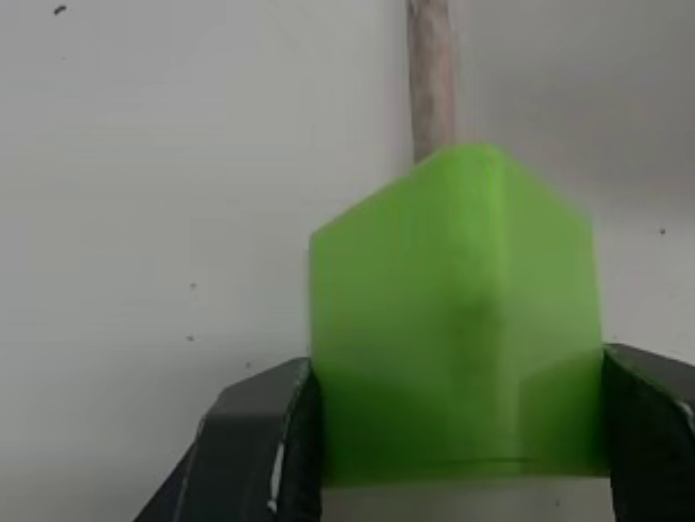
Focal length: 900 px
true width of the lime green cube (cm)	3.1
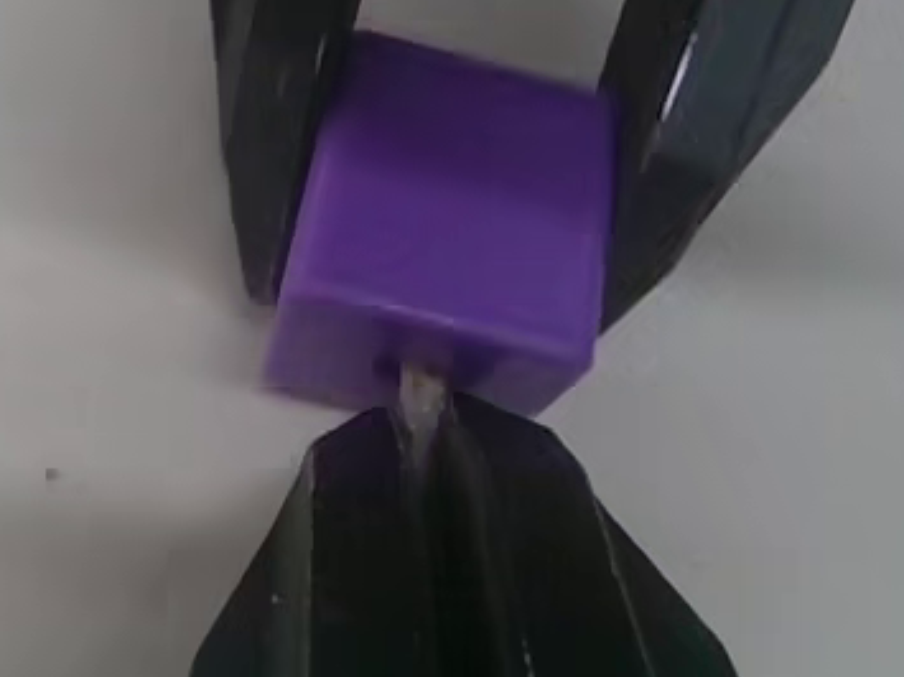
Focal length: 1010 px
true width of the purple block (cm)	2.9
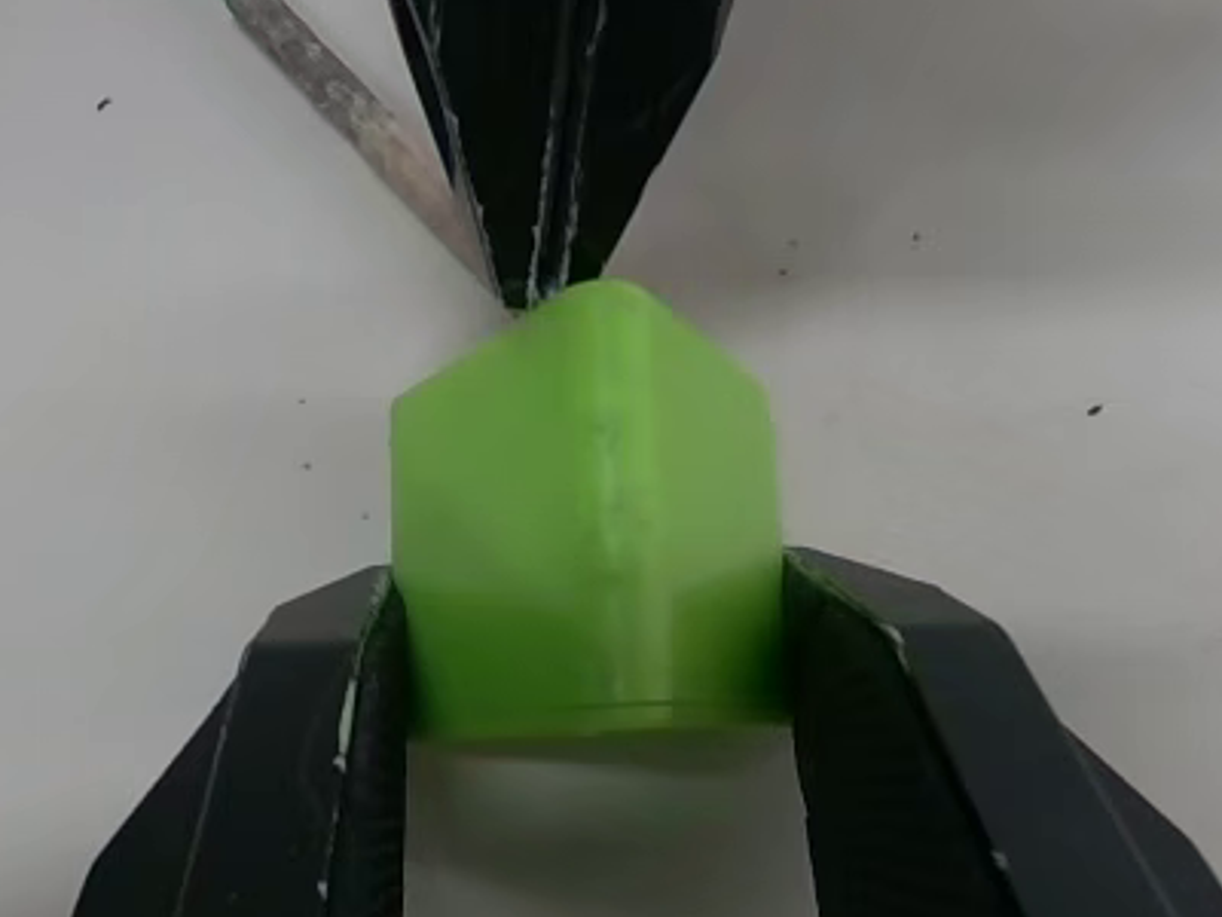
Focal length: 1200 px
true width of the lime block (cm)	3.0
